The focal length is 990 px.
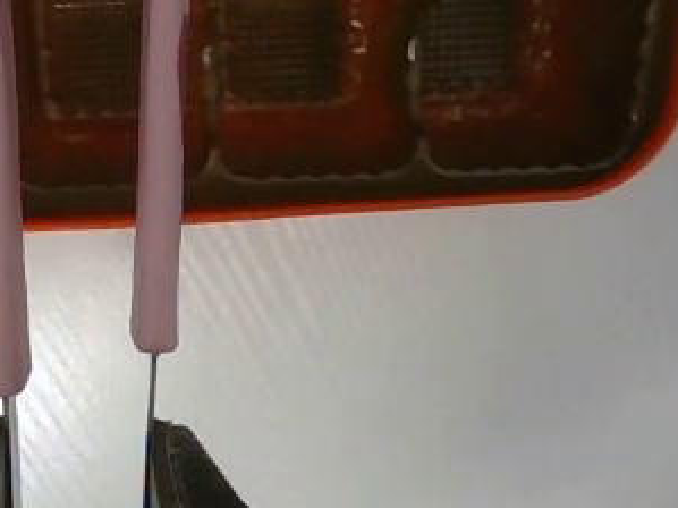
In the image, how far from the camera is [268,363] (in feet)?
0.923

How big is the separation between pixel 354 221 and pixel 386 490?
0.088 metres

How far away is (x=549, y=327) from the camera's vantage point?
0.296 meters

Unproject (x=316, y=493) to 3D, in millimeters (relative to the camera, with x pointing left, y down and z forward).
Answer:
(8, 73, 301)

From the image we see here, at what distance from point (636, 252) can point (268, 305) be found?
0.101 metres

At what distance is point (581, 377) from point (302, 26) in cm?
14.9

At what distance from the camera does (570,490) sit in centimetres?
31.9

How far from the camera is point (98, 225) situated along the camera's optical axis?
195 millimetres

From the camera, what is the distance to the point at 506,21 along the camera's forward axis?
0.215 m

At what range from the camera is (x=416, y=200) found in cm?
20.9

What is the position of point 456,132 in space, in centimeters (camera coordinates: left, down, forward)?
(-2.3, -2.5, 21.7)

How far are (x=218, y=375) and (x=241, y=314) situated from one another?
0.066 feet

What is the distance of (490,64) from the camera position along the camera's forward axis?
218 mm

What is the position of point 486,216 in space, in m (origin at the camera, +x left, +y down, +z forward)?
(-0.037, -0.009, 0.279)

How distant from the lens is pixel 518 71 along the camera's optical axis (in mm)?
219

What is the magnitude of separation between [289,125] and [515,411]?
13.5 centimetres

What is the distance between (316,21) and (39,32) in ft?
0.185

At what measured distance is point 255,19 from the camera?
20.3cm
